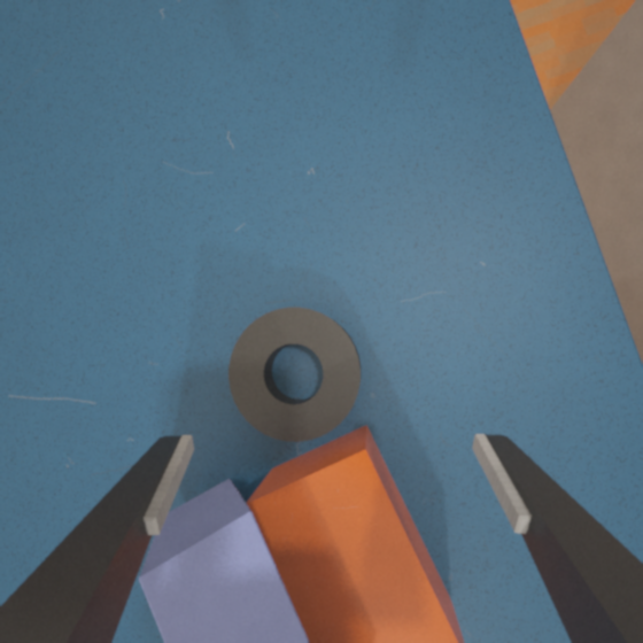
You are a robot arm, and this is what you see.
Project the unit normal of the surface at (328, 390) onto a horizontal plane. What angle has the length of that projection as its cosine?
90°
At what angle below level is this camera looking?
83°
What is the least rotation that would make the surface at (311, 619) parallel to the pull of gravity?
90°
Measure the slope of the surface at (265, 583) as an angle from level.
27°
